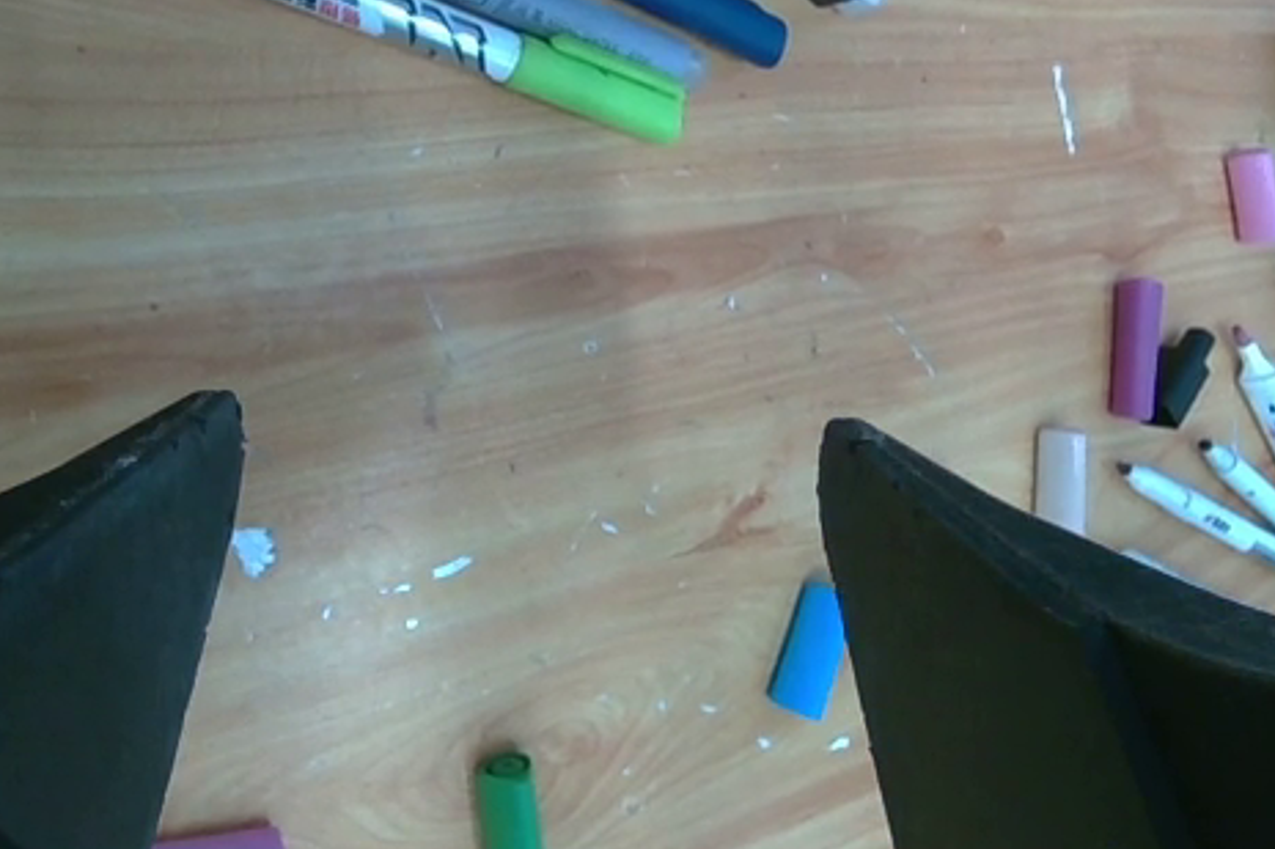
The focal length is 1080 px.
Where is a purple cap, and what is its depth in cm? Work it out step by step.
Pixel: (1138, 298)
Endpoints: (1133, 418), (1139, 279)
Size in the image = √((1139 - 1133)² + (418 - 279)²) = 139 px
True size ≈ 4.2 cm
Distance from the camera = focal length · true size / size in the image = 1080 · 4.2 / 139 = 32.6 cm
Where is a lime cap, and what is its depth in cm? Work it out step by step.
Pixel: (564, 72)
Endpoints: (589, 119), (614, 52)
Size in the image = √((614 - 589)² + (119 - 52)²) = 72 px
True size ≈ 1.4 cm
Distance from the camera = focal length · true size / size in the image = 1080 · 1.4 / 72 = 21.0 cm
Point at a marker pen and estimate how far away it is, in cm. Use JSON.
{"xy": [1268, 394], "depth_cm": 35.3}
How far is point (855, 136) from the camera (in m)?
0.267
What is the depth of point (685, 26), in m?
0.232
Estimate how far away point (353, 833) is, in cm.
20.9
